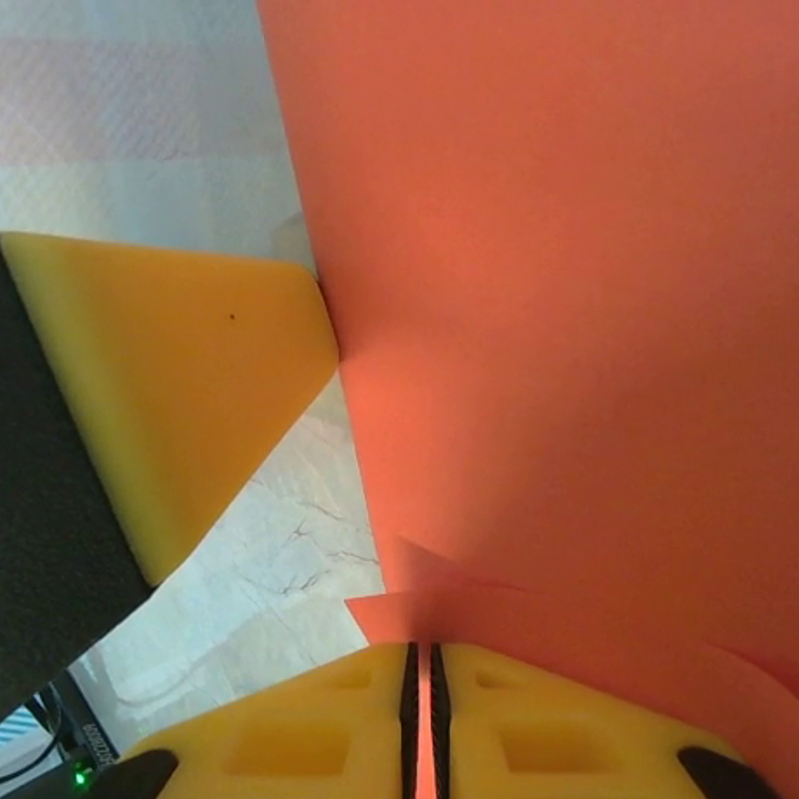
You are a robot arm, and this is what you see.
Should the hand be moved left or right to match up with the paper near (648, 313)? right
